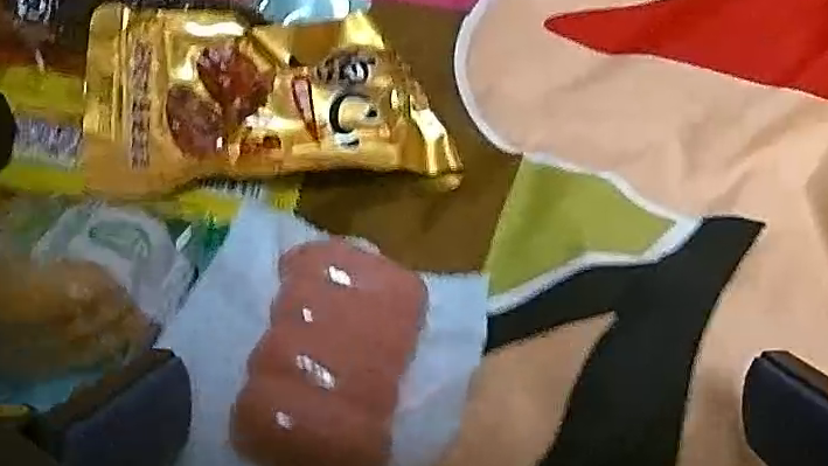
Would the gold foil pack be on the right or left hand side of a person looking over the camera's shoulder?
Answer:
left
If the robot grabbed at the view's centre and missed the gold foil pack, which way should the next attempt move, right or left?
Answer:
left
